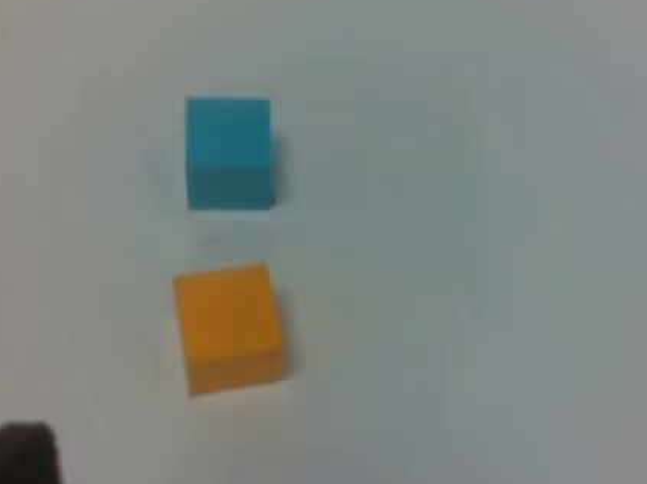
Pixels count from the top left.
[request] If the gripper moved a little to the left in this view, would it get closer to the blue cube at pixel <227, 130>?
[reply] yes
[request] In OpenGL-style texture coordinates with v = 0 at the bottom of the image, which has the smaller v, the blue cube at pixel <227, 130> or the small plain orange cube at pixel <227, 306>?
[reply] the small plain orange cube
